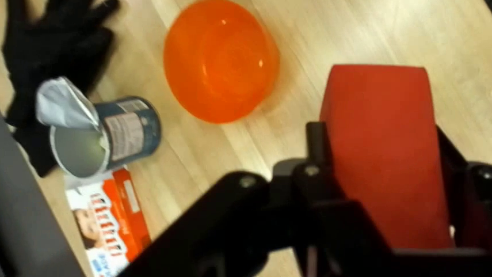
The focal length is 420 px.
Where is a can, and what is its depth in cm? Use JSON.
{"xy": [92, 150], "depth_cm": 43.8}
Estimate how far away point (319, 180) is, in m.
0.120
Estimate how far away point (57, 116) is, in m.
0.427
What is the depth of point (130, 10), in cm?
50.8
